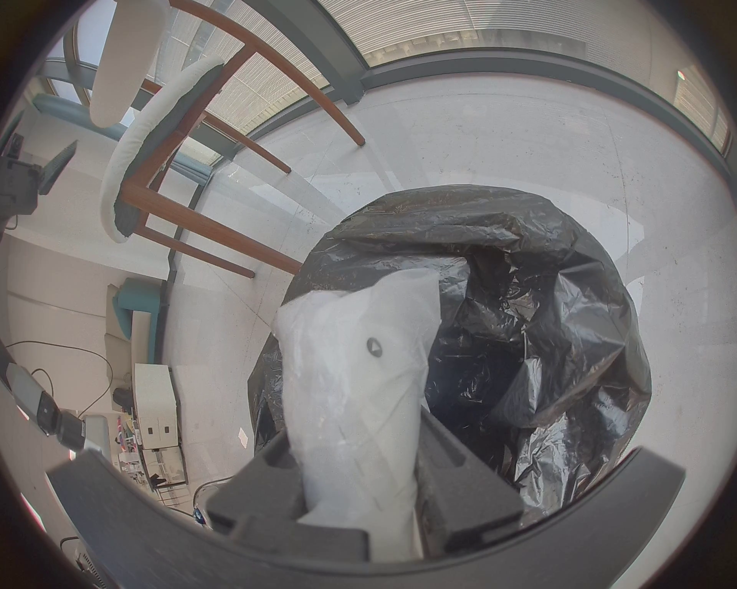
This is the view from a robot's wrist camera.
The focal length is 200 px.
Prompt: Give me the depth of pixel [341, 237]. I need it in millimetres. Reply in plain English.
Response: The estimated depth of pixel [341, 237] from the camera is 124 mm.

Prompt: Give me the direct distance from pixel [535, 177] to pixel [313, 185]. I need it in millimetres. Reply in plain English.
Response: Straight-line distance, pixel [535, 177] to pixel [313, 185]: 565 mm.

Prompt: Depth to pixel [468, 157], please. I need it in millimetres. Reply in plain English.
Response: The z-distance from the camera to pixel [468, 157] is 324 mm.

